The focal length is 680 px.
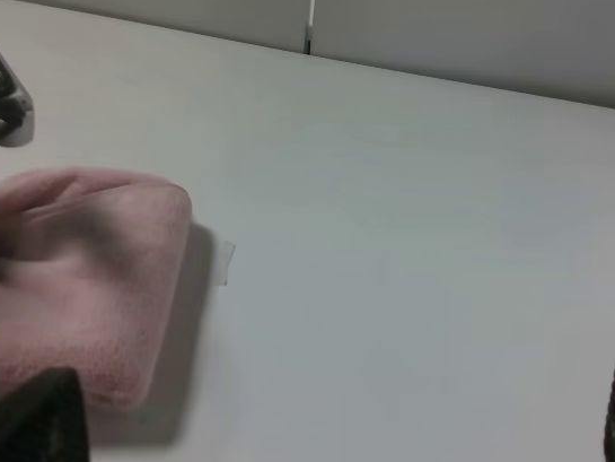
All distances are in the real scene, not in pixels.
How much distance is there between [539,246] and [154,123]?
0.31 metres

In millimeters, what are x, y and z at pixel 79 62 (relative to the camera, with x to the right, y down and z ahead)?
(-192, -142, 585)

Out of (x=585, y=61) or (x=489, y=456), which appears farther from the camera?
(x=585, y=61)

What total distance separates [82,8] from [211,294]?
345mm

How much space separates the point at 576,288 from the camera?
1.561 ft

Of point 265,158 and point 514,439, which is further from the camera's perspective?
point 265,158

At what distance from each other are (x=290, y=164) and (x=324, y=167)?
0.03 metres

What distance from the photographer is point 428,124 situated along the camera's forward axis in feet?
1.92

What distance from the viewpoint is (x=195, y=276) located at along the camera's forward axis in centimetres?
45.2

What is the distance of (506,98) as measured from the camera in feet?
2.04

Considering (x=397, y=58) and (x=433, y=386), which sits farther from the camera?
(x=397, y=58)

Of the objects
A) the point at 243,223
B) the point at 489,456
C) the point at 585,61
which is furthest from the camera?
the point at 585,61

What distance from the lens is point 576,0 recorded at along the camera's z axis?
1.861 feet

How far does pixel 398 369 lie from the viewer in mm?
418

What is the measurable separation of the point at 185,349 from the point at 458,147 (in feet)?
0.95

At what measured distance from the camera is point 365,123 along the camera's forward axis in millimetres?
578

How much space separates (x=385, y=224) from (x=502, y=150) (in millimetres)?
142

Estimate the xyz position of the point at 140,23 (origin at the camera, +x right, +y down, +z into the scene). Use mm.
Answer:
(-154, -192, 639)

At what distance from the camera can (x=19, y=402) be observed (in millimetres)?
102

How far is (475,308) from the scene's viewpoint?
0.46 m

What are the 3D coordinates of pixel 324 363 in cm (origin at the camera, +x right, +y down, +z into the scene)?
(1.1, 8.2, 42.2)

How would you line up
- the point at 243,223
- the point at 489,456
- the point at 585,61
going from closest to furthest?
the point at 489,456, the point at 243,223, the point at 585,61

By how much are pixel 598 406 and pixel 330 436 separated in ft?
0.55
